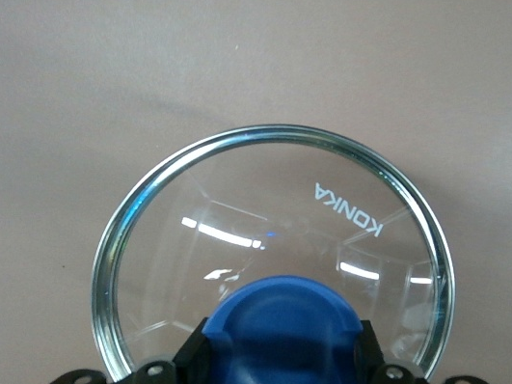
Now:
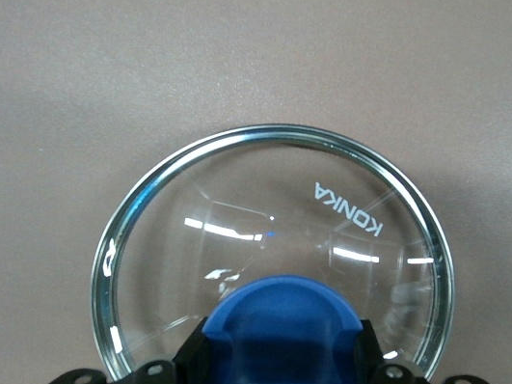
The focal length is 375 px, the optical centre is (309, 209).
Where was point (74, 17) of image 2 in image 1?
[185, 73]
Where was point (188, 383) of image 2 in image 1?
on the gripper
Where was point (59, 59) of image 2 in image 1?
[173, 96]
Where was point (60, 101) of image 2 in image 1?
[171, 120]
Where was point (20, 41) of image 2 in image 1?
[153, 84]
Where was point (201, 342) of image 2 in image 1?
on the gripper
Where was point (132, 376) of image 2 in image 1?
on the gripper
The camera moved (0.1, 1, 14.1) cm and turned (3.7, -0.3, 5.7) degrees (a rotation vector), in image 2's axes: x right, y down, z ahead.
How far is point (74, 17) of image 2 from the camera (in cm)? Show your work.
Match in image 1: (185, 73)
Lens distortion: small
Without the rotation = (185, 73) rotated by (-3.7, 0.3, -5.7) degrees = (178, 112)
Shift in x = 178 - 74 = 104 px
Pixels from centre = 178 - 309 = -131 px
Depth = (focal length * move right - pixels from centre * move ahead) / shift = (375 * 0.1 - (-131) * 14.1) / 104 = (37.5 - (-1847.1)) / 104 = 1884.6 / 104 = 18.1 cm
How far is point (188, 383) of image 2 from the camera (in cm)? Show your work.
Match in image 1: it moves with the camera, so can't triangulate
Depth ~ 11.9 cm
